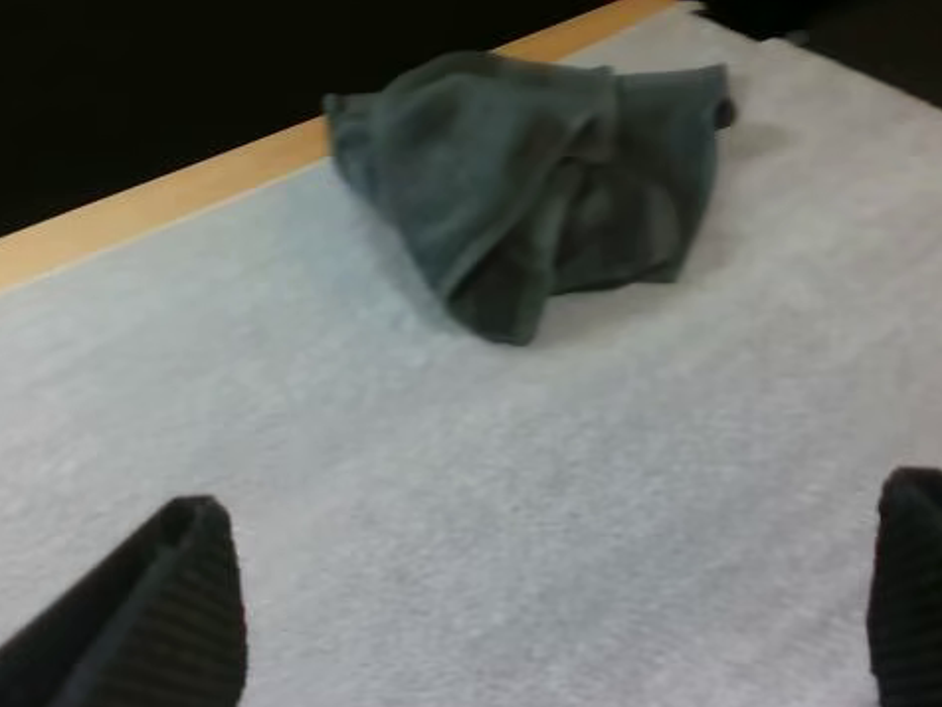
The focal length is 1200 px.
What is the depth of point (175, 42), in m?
1.13
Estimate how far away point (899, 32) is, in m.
0.99
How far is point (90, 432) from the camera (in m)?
0.58
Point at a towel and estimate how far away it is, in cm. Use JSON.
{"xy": [525, 183], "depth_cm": 62.8}
